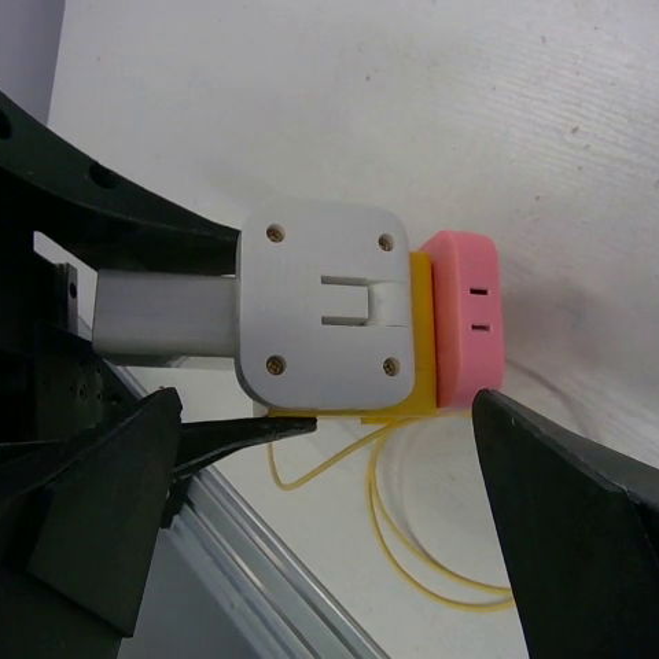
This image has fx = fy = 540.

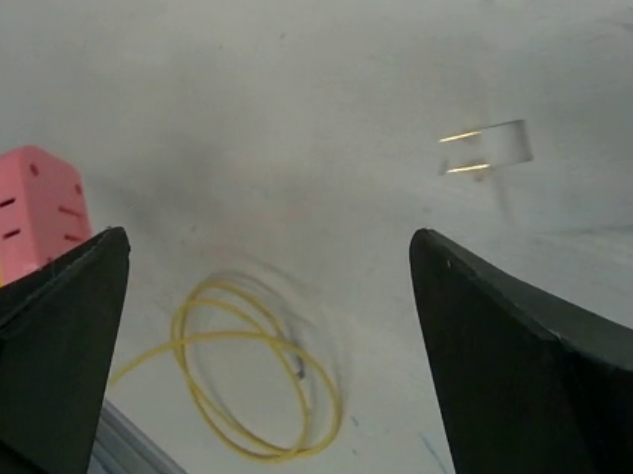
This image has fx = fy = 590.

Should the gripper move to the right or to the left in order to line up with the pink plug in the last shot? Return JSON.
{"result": "left"}

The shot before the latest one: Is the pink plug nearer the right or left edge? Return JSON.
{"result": "right"}

